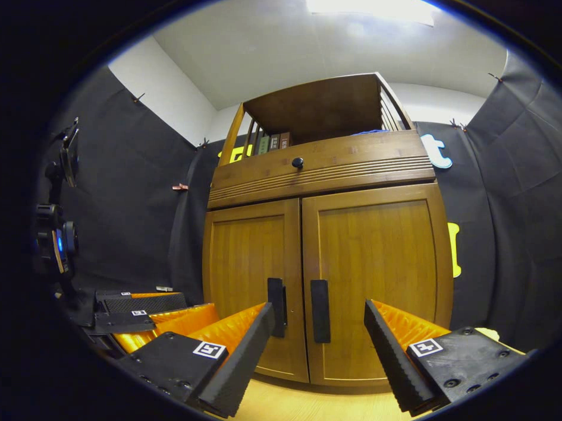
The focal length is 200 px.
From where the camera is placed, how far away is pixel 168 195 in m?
1.024

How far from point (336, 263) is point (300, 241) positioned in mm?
83

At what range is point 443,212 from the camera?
9.54 inches

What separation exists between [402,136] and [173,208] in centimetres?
118.9

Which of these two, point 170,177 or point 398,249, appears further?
point 170,177

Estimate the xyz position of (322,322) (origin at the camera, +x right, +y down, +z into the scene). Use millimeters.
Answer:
(56, 202, 249)

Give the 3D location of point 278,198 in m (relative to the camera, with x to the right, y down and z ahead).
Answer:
(-0.006, -0.030, 0.405)

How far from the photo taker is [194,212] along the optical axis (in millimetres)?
1071

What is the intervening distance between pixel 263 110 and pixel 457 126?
1.290m

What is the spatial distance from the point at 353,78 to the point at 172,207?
1.187 metres

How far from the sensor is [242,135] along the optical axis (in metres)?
1.240

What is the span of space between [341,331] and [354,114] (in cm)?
88.2

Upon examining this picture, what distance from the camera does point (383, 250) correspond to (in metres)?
0.277

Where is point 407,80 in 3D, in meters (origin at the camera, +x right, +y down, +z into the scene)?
(1.549, -2.048, 1.554)

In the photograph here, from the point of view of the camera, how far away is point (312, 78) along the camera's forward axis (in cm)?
175.5

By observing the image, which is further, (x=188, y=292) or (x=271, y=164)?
(x=188, y=292)

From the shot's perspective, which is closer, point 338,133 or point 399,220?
point 399,220

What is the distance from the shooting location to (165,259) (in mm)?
919

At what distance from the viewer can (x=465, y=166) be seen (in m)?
0.682

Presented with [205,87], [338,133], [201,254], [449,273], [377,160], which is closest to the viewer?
[449,273]

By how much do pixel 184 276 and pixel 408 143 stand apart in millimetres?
1204

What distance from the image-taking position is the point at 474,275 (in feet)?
1.701

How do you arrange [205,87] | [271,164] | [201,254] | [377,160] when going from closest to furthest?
[377,160], [271,164], [201,254], [205,87]
